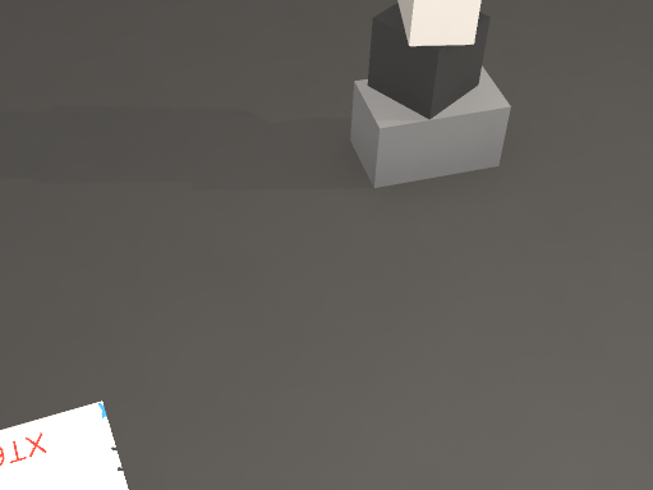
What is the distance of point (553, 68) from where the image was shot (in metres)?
0.801

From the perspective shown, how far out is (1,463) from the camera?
377 mm

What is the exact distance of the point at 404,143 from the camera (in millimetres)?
673

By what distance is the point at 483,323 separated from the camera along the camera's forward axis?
611 mm

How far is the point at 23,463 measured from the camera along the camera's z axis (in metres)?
0.377

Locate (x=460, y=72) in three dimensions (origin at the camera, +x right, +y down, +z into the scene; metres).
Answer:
(0.088, -0.114, 0.663)

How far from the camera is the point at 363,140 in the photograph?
697 mm

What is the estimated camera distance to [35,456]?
0.380 meters

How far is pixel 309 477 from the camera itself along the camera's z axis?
0.530 meters

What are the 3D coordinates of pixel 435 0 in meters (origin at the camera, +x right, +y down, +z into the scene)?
(0.065, -0.147, 0.605)
